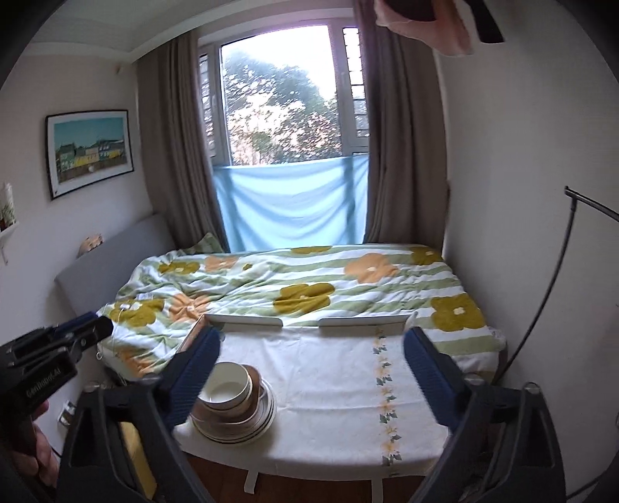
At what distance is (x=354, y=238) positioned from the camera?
1657 mm

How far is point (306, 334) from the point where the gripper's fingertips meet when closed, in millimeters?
467

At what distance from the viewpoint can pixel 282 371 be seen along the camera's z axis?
18.78 inches

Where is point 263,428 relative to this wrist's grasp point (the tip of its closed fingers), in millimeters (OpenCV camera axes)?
(-79, 240, 197)

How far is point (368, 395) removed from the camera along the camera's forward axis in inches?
15.69

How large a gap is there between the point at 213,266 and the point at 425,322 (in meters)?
1.128

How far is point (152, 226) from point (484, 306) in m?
1.987

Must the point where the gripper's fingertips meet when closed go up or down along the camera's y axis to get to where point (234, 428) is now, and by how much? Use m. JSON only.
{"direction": "down", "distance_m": 0.226}

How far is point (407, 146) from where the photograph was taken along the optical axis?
3.975 ft

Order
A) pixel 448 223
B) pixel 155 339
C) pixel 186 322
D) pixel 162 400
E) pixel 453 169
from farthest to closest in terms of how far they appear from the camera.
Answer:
pixel 448 223, pixel 453 169, pixel 186 322, pixel 155 339, pixel 162 400

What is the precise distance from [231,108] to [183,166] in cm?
55.8

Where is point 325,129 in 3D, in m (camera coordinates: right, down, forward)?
(0.108, -0.926, 1.443)

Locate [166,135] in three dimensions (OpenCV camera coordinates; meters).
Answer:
(-1.055, -0.954, 1.335)

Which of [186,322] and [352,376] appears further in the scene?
[186,322]

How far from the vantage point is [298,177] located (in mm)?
1528

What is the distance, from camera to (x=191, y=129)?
1.319 metres

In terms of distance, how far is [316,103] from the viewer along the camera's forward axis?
137.4cm

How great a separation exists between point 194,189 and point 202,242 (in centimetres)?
38.5

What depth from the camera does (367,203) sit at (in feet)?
4.721

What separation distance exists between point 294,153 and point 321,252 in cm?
74.7

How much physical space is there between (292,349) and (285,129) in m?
1.475

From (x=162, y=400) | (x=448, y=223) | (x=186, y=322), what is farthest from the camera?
(x=448, y=223)

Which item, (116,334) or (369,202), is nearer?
(116,334)

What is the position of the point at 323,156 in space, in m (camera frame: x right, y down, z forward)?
(0.095, -0.739, 1.516)

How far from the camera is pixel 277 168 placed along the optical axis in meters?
1.515

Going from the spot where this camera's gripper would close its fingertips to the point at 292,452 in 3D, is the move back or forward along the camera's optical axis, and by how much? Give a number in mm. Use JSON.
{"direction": "forward", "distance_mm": 178}

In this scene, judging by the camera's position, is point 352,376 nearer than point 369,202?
Yes
